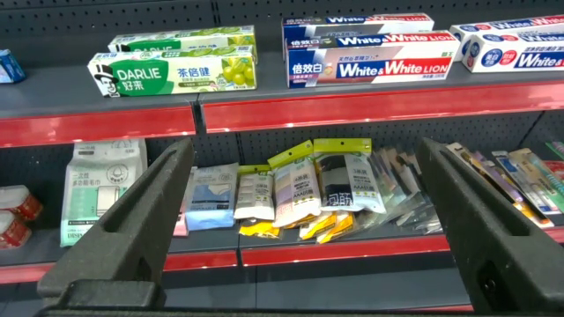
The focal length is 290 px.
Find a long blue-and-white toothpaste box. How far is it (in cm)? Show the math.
Location: (508, 52)
Edges: (512, 34), (513, 71)
Size in pixels = sqrt((513 - 512)^2 + (71 - 34)^2) = 37 px
Physical size: about 5.2 cm
Distance from the camera = focal length * physical size / size in pixels = 290 * 5.2 / 37 = 40.8 cm
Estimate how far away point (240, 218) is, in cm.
73.8
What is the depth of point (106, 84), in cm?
39.2
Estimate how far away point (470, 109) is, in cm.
40.9
